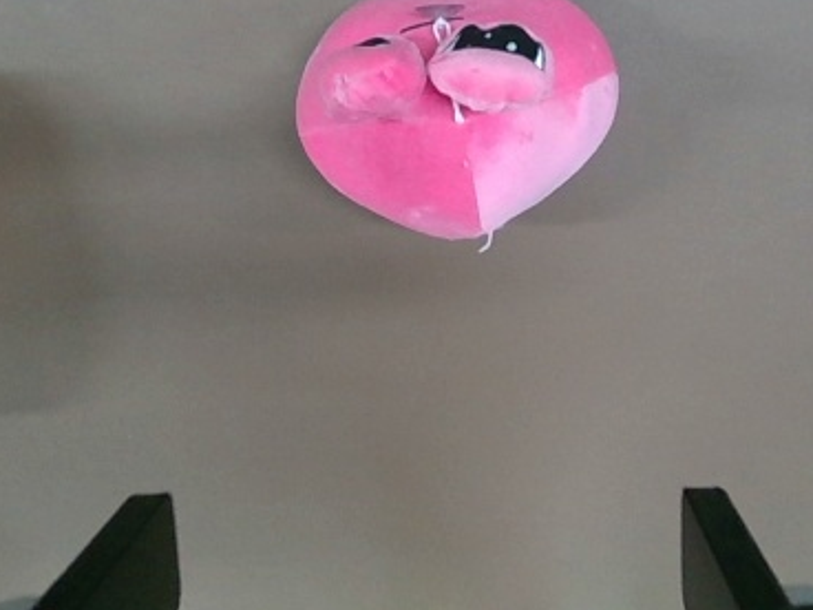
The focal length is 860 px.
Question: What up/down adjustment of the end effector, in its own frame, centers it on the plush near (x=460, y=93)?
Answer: 8 cm up.

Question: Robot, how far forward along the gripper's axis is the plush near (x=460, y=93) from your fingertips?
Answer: 24 cm forward.

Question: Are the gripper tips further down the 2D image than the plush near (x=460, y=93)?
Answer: Yes.

